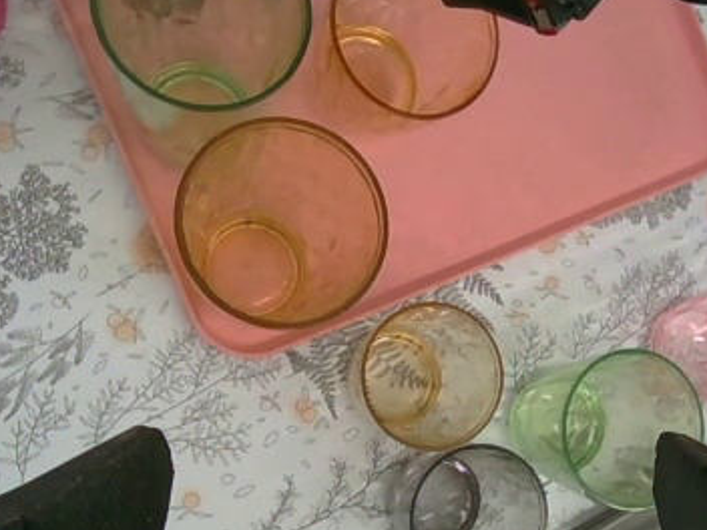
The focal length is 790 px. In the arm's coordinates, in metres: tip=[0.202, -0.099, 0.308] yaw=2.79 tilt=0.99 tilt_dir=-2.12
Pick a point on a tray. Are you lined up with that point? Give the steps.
Tray: pixel (599, 115)
Where the gripper would land if it went straight down: (262, 427)
Error right in the image ≈ 0.211 m
Error up in the image ≈ 0.200 m
Image right, in the arm's axes = (cos(yaw), sin(yaw)) = (cos(2.79), sin(2.79)) = (-0.939, 0.344)
Image up, in the arm's axes = (-sin(yaw), cos(yaw)) = (-0.344, -0.939)
Move = error right * image right + error up * image up = 0.211 * (-0.939, 0.344) + 0.200 * (-0.344, -0.939) = (-0.267, -0.115) m
New position = tip + move = (0.202, -0.099) + (-0.267, -0.115) = (-0.065, -0.214) m
Distance to move = sqrt((-0.267)^2 + (-0.115)^2) = 0.291 m
Lined up (within 0.02 m)? 0.291 >= 0.02, so no
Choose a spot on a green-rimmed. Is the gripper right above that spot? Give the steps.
Green-rimmed: pixel (591, 424)
Where the gripper would land if it went straight down: (262, 427)
Error right in the image ≈ 0.200 m
Error up in the image ≈ 0.002 m
Image right, in the arm's axes = (cos(yaw), sin(yaw)) = (cos(2.79), sin(2.79)) = (-0.939, 0.344)
Image up, in the arm's axes = (-sin(yaw), cos(yaw)) = (-0.344, -0.939)
Move = error right * image right + error up * image up = 0.200 * (-0.939, 0.344) + 0.002 * (-0.344, -0.939) = (-0.188, 0.067) m
New position = tip + move = (0.202, -0.099) + (-0.188, 0.067) = (0.014, -0.032) m
Distance to move = sqrt((-0.188)^2 + 0.067^2) = 0.200 m
Lined up (within 0.02 m)? 0.200 >= 0.02, so no
